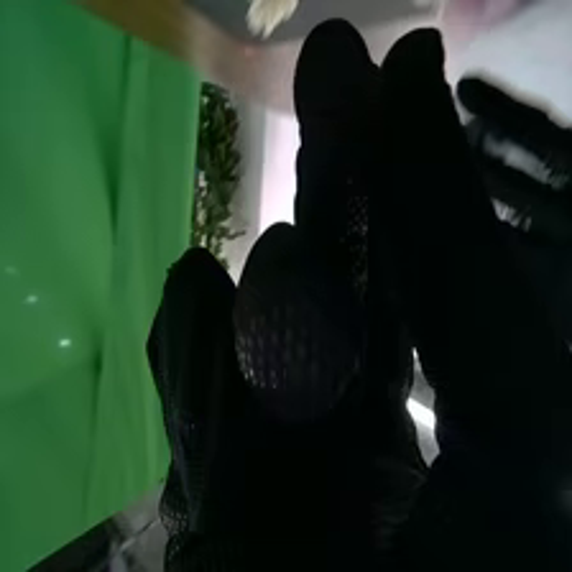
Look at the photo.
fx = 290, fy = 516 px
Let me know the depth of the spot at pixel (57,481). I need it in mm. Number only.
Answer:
1081
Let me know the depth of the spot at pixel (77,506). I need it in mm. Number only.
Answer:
1124
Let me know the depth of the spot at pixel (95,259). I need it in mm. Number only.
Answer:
1113
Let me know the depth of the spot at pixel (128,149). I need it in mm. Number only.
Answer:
1159
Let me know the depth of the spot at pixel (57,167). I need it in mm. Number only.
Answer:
981
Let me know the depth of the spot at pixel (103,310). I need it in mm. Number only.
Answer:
1154
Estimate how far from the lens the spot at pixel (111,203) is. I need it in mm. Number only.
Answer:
1133
